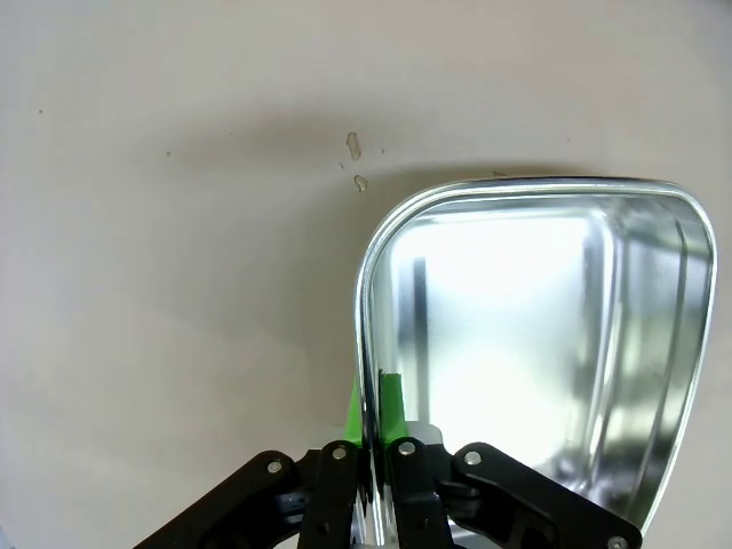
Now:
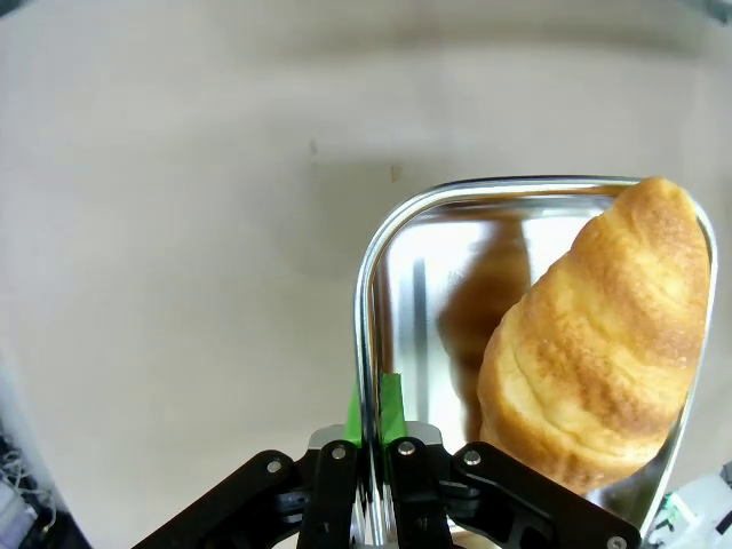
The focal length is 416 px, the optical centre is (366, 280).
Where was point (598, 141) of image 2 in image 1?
out of view
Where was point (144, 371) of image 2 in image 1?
[114, 491]
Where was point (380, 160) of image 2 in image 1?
[472, 168]
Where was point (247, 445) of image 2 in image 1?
out of view
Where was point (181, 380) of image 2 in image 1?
[165, 507]
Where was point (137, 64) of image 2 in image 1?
[61, 33]
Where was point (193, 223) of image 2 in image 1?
[151, 287]
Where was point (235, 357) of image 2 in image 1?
hidden
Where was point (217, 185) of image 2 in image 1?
[185, 221]
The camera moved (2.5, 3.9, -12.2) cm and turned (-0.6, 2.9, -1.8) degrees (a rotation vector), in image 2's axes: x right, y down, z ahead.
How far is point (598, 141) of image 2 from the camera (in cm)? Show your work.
Match in image 1: out of view, so can't triangulate
Estimated depth: about 28.5 cm
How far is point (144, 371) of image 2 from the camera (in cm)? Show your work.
Match in image 1: (114, 491)
Lens distortion: too large to triangulate
Estimated depth: about 29.8 cm
